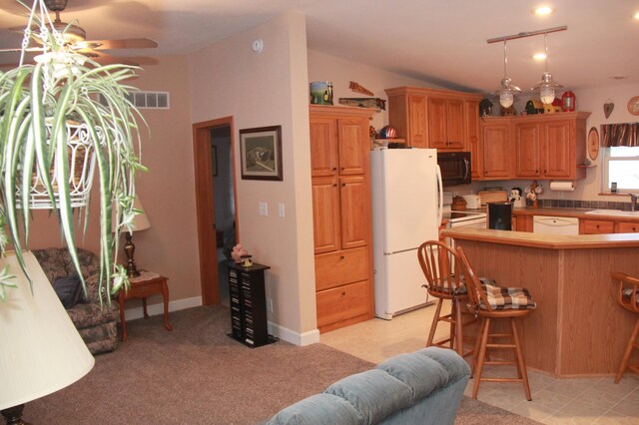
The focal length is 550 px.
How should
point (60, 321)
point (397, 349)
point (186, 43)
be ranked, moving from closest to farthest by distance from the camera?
point (60, 321) → point (397, 349) → point (186, 43)

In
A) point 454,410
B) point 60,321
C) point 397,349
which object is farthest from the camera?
point 397,349

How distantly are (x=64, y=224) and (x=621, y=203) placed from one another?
23.2ft

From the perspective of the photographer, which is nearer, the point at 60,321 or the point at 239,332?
the point at 60,321

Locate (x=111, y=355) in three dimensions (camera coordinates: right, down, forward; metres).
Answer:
(-1.72, 1.19, 4.56)

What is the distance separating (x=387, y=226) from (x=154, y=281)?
7.43 ft

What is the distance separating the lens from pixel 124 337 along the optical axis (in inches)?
193

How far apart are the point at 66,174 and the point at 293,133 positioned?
151 inches

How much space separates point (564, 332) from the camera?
3.74 metres

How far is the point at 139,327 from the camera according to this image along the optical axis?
5.32m

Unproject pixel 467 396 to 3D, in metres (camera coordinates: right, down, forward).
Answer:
(0.95, 1.18, 3.52)

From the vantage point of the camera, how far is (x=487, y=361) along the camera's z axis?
12.7 ft

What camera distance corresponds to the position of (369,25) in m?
4.72

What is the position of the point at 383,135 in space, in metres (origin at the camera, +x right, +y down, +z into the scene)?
(0.71, -0.86, 6.11)

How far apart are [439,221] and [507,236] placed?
6.15 ft

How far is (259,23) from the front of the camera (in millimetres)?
4711

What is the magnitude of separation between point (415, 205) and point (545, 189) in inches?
107

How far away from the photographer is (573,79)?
630 centimetres

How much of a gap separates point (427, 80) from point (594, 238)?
3.63m

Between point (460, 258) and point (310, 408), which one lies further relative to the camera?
point (460, 258)

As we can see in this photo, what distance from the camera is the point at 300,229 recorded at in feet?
15.1

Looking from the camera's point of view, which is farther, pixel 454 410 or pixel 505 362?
pixel 505 362

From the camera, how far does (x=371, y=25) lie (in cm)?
472
